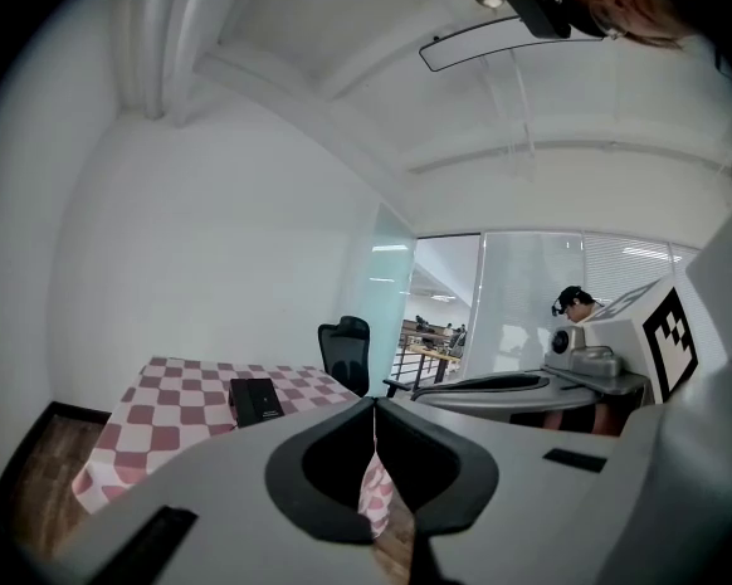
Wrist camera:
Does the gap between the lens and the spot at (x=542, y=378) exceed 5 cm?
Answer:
Yes.
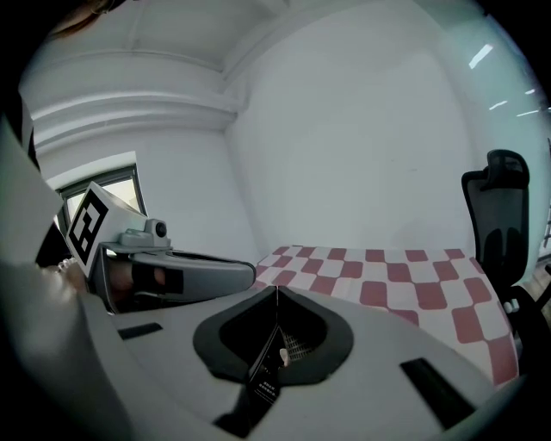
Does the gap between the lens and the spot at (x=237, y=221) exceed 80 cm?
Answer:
Yes.
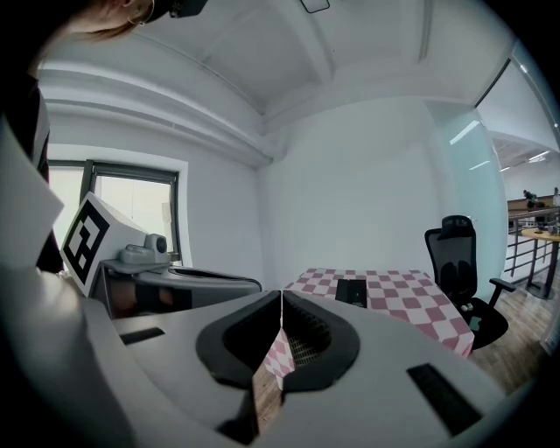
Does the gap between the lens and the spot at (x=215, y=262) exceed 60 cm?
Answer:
Yes.
